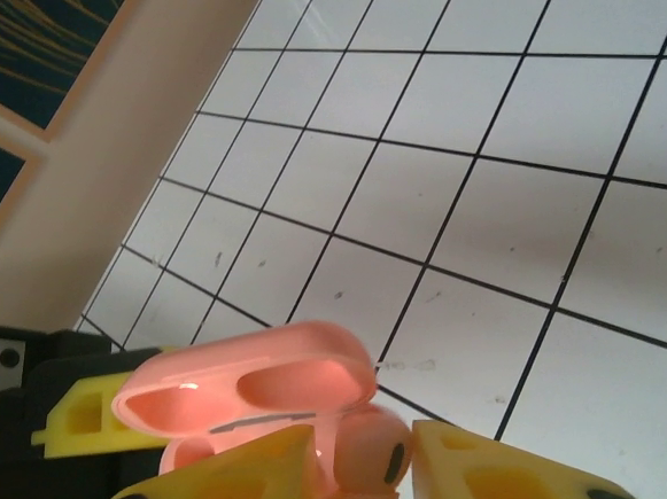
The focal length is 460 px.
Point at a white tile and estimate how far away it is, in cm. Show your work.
Location: (567, 109)
Edge pixels: (506, 99), (629, 116)
Apparent size = sqrt((629 - 506)^2 + (116 - 99)^2) = 124 px
Real size: about 9.3 cm
Depth = focal length * real size / apparent size = 460 * 9.3 / 124 = 34.5 cm
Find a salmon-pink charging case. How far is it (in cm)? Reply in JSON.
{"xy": [212, 396], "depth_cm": 9.8}
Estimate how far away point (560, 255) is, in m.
0.309
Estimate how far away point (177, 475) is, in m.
0.069
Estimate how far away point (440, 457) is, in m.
0.073
